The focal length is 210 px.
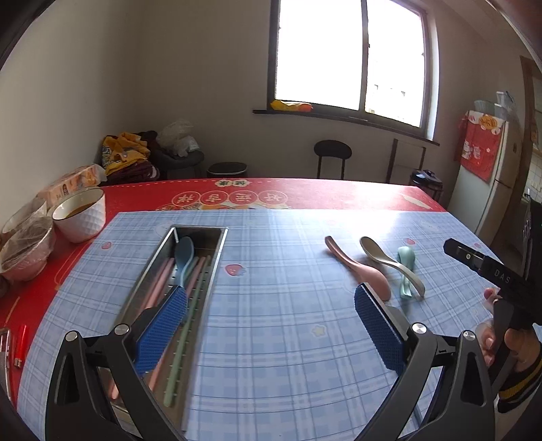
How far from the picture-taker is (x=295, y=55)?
105.2 cm

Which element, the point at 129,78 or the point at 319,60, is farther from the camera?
the point at 319,60

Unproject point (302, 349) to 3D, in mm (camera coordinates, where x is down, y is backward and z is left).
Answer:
(131, -191, -35)

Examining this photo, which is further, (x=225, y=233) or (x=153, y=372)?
(x=225, y=233)

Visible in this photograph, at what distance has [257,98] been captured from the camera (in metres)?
1.09

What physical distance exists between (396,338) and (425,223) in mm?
521

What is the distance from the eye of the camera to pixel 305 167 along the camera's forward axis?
132.5cm

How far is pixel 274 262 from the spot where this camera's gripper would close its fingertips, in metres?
0.18

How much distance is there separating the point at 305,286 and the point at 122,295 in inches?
10.18

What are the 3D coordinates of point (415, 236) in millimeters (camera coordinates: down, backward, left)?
(24, -382, -326)

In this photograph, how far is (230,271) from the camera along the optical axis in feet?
0.95

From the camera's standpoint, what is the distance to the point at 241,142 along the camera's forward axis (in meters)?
1.21

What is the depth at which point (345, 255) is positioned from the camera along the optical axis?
1.041ft

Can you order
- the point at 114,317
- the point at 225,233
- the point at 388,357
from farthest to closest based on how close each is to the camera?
the point at 225,233
the point at 114,317
the point at 388,357

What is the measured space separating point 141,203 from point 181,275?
0.33 meters

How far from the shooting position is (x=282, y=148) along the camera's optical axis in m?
1.25

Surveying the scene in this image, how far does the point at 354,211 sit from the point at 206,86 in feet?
3.72

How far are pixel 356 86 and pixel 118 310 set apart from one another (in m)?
1.70

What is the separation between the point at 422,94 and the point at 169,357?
7.142 ft

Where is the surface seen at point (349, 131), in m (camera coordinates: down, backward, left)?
(-0.630, -1.226, -0.539)

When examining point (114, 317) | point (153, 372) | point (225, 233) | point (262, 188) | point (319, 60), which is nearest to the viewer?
point (153, 372)

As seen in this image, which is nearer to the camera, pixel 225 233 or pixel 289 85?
pixel 225 233

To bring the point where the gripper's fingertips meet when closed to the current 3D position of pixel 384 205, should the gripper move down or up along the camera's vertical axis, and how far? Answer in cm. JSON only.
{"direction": "up", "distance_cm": 8.9}

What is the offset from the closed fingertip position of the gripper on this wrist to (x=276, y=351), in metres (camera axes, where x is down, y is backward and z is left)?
(0.096, -0.059, -0.008)

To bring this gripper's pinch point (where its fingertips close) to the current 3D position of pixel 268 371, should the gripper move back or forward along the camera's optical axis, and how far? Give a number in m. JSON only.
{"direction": "forward", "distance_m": 0.039}

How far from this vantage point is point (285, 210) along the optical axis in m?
0.46

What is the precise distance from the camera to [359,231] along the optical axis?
391 millimetres
